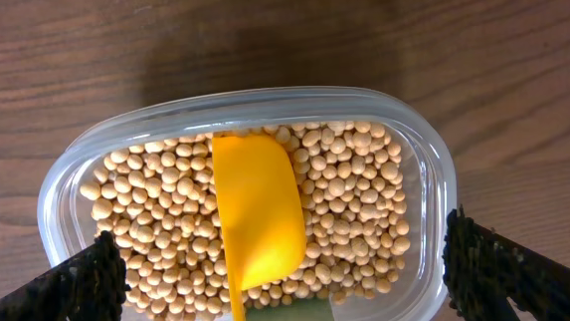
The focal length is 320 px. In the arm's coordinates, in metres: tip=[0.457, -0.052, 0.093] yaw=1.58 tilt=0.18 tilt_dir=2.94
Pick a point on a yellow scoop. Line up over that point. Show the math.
Yellow scoop: pixel (257, 189)
Where the gripper would land: (269, 208)
Gap right in the picture ≈ -0.005 m
Gap up in the picture ≈ 0.007 m
Picture right, in the arm's axes = (cos(yaw), sin(yaw)) = (cos(1.58), sin(1.58)) = (-0.009, 1.000)
Picture up, in the arm's axes = (-sin(yaw), cos(yaw)) = (-1.000, -0.009)
Move = gap right × picture right + gap up × picture up = -0.005 × (-0.009, 1.000) + 0.007 × (-1.000, -0.009) = (-0.007, -0.005) m
Goal = tip + move = (0.457, -0.052) + (-0.007, -0.005) = (0.450, -0.057) m
Length of the move = √((-0.007)² + (-0.005)²) = 0.009 m
Lined up to begin with (within 0.02 m)? 0.009 < 0.02, so yes
